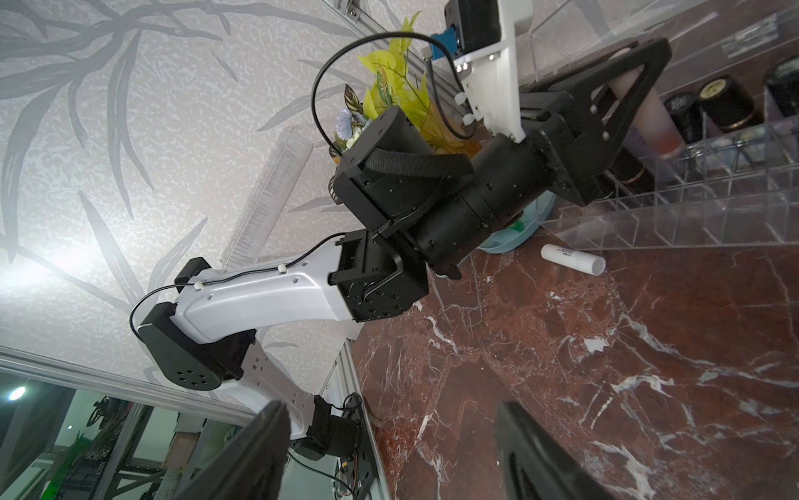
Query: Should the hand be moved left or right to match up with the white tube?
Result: right
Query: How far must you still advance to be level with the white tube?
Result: approx. 20.6 cm
